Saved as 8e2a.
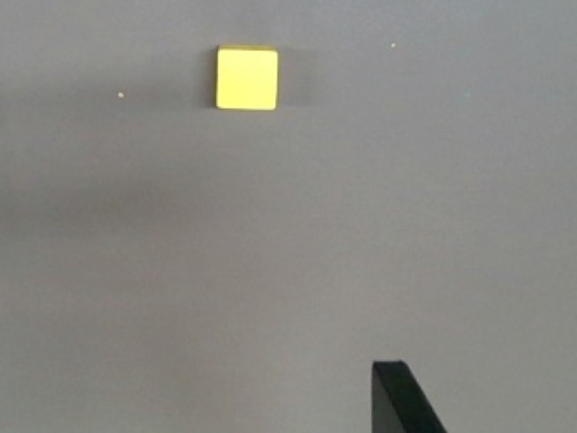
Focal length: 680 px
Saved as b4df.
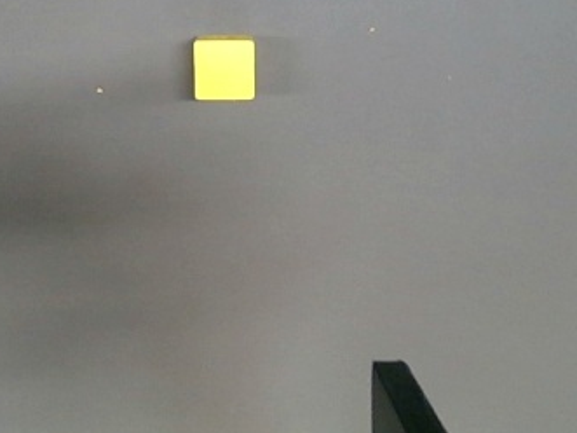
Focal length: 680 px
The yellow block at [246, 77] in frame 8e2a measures 5.4 cm across.
